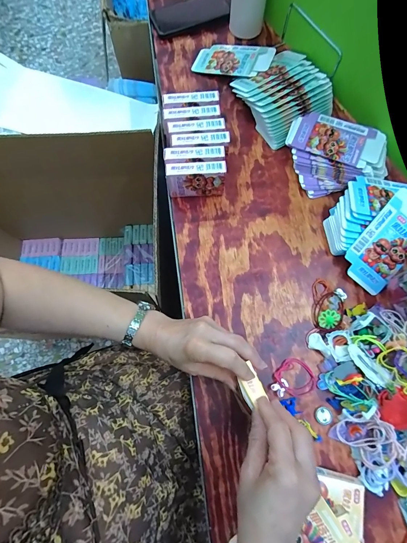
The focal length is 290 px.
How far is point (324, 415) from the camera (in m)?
0.409
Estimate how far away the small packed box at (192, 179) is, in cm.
47.3
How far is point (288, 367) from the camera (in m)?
0.414
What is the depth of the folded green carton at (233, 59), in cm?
56.7
